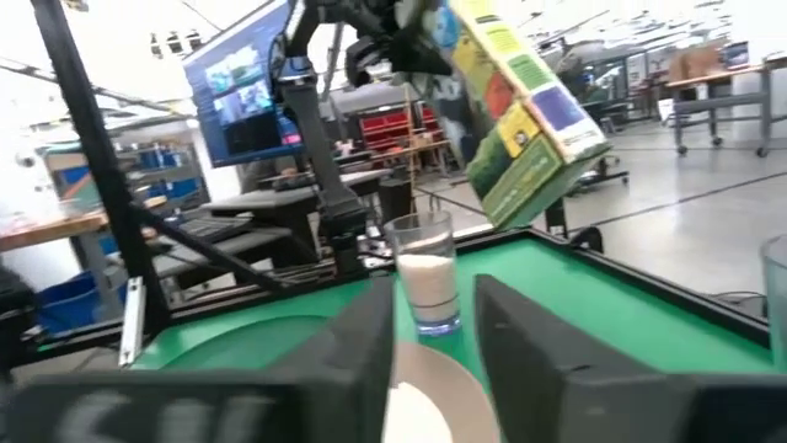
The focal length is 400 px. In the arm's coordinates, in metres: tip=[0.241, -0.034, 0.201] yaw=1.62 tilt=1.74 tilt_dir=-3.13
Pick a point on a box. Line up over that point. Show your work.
Box: pixel (525, 134)
Spot straight below the gripper: below the picture
Error right in the picture: about 0.129 m
Error up in the picture: about 0.312 m
Picture right, in the arm's axes = (cos(yaw), sin(yaw)) = (cos(1.62), sin(1.62)) = (-0.049, 0.999)
Picture up, in the arm's axes = (-sin(yaw), cos(yaw)) = (-0.999, -0.049)
Move = error right * picture right + error up * picture up = 0.129 * (-0.049, 0.999) + 0.312 * (-0.999, -0.049) = (-0.318, 0.114) m
Target = tip + move = (0.241, -0.034) + (-0.318, 0.114) = (-0.077, 0.080) m
Distance to move = sqrt((-0.318)^2 + 0.114^2) = 0.338 m
Lined up already (within 0.02 m)? 0.338 >= 0.02, so no
